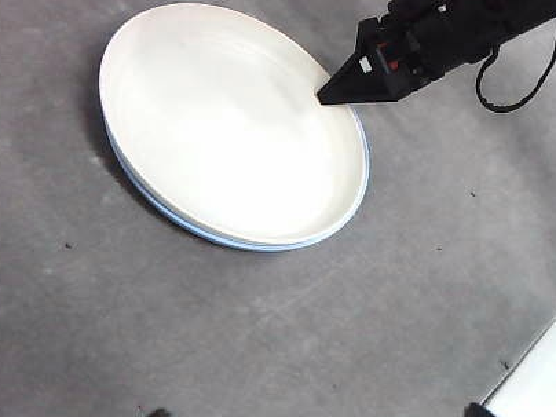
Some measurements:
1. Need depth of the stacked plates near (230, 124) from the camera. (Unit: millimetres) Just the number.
480
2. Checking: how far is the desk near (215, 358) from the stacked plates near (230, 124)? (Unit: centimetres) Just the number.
18.9
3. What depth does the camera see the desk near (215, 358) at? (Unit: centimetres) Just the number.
39.6
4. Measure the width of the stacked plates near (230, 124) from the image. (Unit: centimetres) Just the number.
21.5
